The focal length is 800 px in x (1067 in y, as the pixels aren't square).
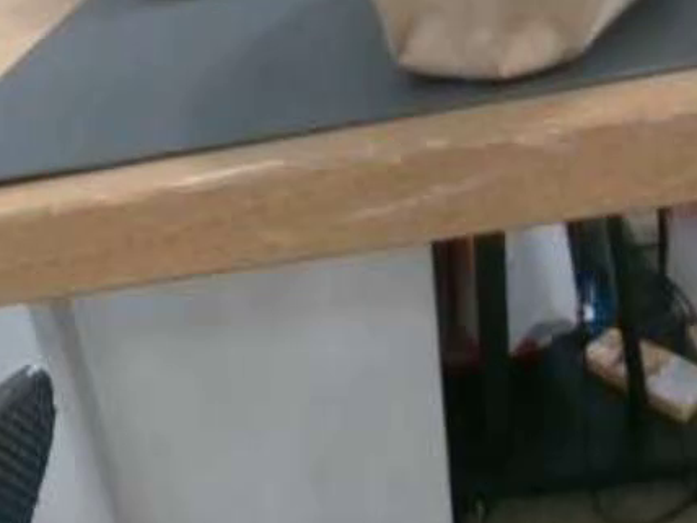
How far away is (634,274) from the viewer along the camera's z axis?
1.256m

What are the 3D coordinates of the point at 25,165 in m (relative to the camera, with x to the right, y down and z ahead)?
(-0.103, -0.023, 0.247)

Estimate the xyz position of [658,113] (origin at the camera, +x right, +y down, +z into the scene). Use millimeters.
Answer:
(79, -28, 207)

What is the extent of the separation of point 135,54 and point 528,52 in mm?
176

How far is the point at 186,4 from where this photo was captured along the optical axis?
0.389 meters

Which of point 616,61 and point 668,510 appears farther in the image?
point 668,510

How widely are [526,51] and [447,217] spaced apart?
0.136 feet

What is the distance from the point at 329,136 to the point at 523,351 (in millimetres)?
1134

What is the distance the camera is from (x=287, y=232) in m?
0.220

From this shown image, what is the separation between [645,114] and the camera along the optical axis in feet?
0.677

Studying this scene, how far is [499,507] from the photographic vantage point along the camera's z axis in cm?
118.6

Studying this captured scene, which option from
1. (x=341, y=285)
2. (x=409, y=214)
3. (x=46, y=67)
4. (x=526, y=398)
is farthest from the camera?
(x=526, y=398)

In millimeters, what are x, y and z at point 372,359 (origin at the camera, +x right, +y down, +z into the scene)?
(29, 94, 1013)

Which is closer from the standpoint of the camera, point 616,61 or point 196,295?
point 616,61

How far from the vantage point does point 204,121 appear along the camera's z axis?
250 mm

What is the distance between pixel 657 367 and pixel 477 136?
3.674ft

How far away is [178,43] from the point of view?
13.02 inches

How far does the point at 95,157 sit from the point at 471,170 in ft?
0.377

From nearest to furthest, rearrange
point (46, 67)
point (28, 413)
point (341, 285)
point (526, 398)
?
point (28, 413) < point (46, 67) < point (341, 285) < point (526, 398)

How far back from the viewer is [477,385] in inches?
48.82

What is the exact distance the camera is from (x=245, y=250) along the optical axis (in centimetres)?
22.2

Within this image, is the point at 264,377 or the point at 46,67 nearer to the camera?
the point at 46,67
